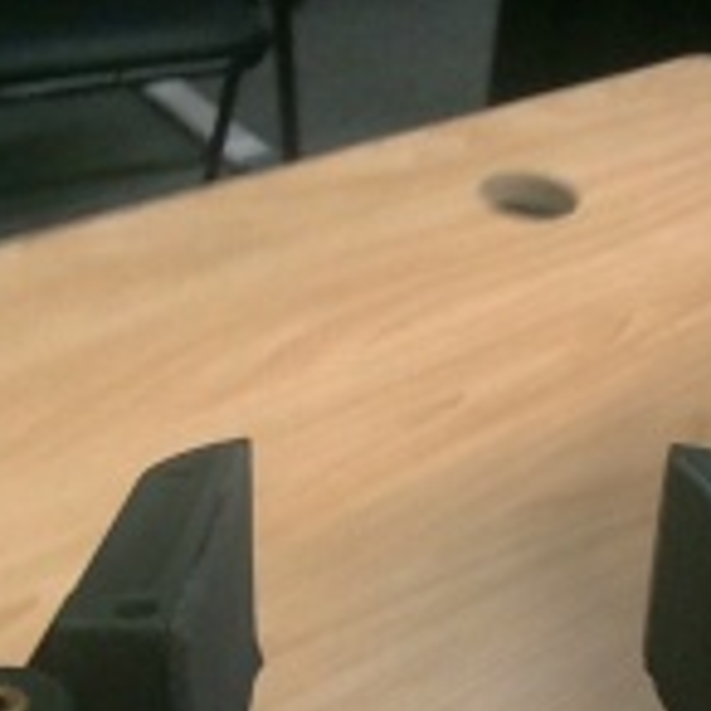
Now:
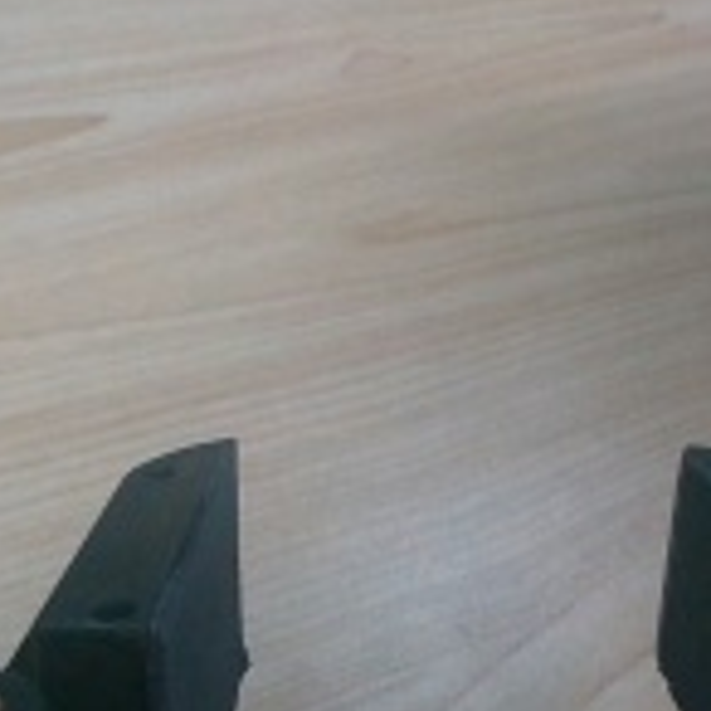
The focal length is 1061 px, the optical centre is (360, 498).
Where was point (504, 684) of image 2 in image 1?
out of view
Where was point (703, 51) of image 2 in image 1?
[493, 424]
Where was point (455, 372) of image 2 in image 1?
out of view
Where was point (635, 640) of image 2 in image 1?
out of view
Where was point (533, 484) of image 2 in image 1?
out of view
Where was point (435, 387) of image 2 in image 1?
out of view
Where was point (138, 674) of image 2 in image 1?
on the gripper
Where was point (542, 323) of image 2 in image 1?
out of view
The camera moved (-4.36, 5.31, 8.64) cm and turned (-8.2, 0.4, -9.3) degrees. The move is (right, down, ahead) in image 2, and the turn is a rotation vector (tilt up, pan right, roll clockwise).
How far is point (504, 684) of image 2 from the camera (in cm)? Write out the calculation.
Match in image 1: out of view, so can't triangulate
Depth ≈ 16.7 cm
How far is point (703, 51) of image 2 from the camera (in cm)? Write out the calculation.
Match in image 1: (493, 424)
Lens distortion: small
Without the rotation = (493, 424) rotated by (8.2, -0.4, 9.3) degrees = (511, 292)
Parallax in y = 292 - 51 = 241 px
Pixels from centre = 292 - 498 = -206 px
Depth = (focal length · move down - pixels from centre · move ahead) / parallax = (1061 · 5.31 - (-206) · 8.64) / 241 = (5633.91 - (-1779.84)) / 241 = 7413.75 / 241 = 30.8 cm
